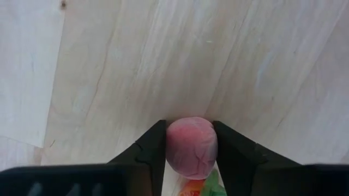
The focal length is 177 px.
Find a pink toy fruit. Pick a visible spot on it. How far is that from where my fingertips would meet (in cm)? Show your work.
Where the fingertips would meet: pixel (192, 130), depth ≈ 11.0 cm
Pink toy fruit: pixel (190, 146), depth ≈ 8.6 cm
Forward = object depth - fingertip depth = 8.6 - 11.0 = -2.4 cm
Right of the fingertips ≈ -0.3 cm
Down from the fingertips ≈ 0.4 cm
Straight-line distance = sqrt(forward^2 + right^2 + down^2) = sqrt((-2.4)^2 + (-0.3)^2 + 0.4^2) = 2.5 cm
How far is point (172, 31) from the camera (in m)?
0.10
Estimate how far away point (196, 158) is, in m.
0.09
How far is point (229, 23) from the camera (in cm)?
9.3
